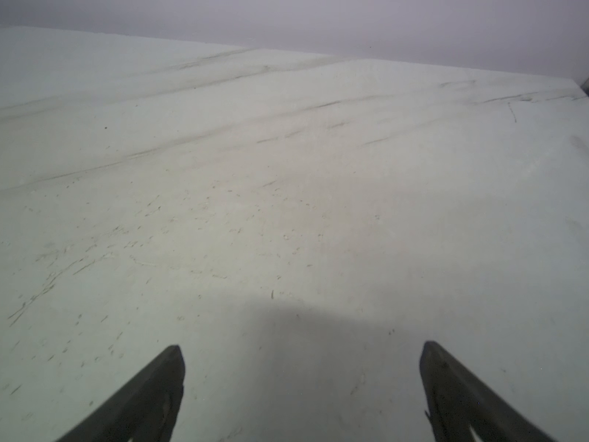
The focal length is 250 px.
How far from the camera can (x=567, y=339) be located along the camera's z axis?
0.147m

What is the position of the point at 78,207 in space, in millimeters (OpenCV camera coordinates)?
(-168, -10, 195)

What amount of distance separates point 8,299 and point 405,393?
0.240 meters

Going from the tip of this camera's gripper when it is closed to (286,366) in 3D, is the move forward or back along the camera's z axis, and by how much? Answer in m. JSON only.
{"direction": "forward", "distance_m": 0.043}

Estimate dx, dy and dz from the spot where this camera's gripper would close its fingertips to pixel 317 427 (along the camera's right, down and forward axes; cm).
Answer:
(0.9, 4.7, 2.9)

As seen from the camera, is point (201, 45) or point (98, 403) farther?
point (201, 45)

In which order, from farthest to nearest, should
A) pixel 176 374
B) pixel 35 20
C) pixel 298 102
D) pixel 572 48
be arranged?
pixel 35 20 → pixel 572 48 → pixel 298 102 → pixel 176 374

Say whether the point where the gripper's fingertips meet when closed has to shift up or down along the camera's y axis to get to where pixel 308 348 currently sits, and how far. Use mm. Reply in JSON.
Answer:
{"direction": "down", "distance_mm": 20}

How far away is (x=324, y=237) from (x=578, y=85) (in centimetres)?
45.6

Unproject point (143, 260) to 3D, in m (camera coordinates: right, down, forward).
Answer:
(-0.103, 0.025, 0.172)

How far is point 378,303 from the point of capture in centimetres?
15.8

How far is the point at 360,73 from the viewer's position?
313mm

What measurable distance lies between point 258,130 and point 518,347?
0.250 metres

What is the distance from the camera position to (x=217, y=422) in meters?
0.126

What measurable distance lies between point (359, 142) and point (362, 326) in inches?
6.36

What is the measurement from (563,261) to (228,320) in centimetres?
23.7

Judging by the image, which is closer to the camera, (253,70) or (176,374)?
(176,374)

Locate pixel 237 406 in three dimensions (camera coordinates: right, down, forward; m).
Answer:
(-0.029, 0.088, 0.129)

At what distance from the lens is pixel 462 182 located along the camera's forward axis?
0.705ft

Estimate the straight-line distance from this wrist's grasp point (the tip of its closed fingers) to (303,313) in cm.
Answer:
5.8

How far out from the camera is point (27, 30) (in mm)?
368

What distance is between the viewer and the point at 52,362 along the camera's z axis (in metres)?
0.139

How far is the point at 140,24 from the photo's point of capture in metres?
0.379

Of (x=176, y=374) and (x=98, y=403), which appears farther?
(x=98, y=403)

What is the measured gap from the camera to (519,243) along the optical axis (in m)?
0.183

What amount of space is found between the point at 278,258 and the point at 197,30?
0.379 metres

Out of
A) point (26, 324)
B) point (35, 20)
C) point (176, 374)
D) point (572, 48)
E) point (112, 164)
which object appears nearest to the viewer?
point (176, 374)
